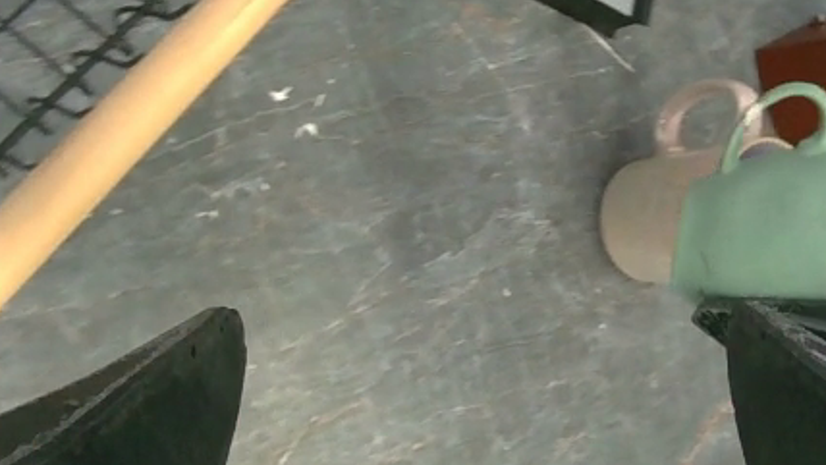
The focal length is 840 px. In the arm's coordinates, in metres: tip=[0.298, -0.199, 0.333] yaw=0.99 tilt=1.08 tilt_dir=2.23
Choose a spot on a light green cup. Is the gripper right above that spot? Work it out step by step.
Light green cup: pixel (761, 220)
Spot straight below the gripper: (166, 316)
Error right in the picture ≈ 0.172 m
Error up in the picture ≈ 0.035 m
Picture right, in the arm's axes = (cos(yaw), sin(yaw)) = (cos(0.99), sin(0.99)) = (0.549, 0.836)
Picture up, in the arm's axes = (-sin(yaw), cos(yaw)) = (-0.836, 0.549)
Move = error right × picture right + error up × picture up = 0.172 × (0.549, 0.836) + 0.035 × (-0.836, 0.549) = (0.065, 0.163) m
Target = tip + move = (0.298, -0.199) + (0.065, 0.163) = (0.363, -0.036) m
Length of the move = √(0.065² + 0.163²) = 0.175 m
Lined up (within 0.02 m)? 0.175 ≥ 0.02, so no
